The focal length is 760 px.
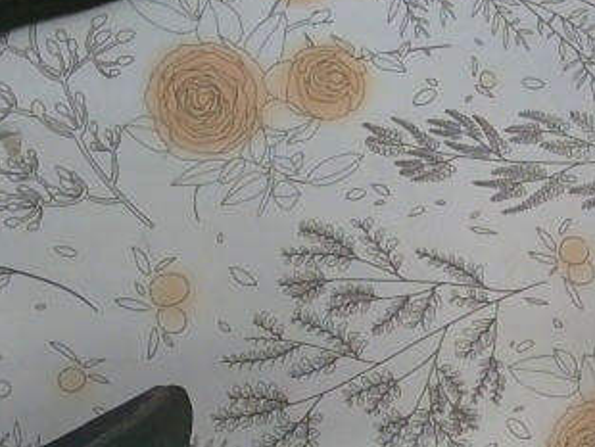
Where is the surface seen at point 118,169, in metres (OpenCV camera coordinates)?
(-0.058, -0.017, 0.262)

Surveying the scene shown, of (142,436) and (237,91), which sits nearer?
(142,436)

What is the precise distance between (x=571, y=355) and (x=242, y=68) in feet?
0.491

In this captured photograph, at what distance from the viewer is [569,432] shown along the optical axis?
9.62 inches

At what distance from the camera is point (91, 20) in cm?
27.1

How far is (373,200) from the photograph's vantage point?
259 mm

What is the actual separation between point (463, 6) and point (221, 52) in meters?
0.086

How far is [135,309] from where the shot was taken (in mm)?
254

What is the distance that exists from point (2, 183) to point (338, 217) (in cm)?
11.0

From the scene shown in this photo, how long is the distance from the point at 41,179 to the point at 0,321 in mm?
48

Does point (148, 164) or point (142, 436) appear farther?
point (148, 164)

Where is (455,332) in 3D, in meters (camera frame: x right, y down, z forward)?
(0.054, 0.037, 0.251)

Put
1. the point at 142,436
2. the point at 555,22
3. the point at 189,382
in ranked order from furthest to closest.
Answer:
the point at 555,22, the point at 189,382, the point at 142,436

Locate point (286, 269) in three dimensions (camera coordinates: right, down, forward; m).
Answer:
(-0.003, 0.016, 0.256)

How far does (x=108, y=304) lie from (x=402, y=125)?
0.115 meters

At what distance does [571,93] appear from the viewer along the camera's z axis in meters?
0.265

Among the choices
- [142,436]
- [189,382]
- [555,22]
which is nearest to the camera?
[142,436]

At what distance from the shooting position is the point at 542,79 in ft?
0.873

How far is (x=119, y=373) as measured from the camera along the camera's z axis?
250 mm

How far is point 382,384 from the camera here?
0.248 m

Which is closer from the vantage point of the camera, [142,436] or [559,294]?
[142,436]

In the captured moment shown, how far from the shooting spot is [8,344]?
253 millimetres
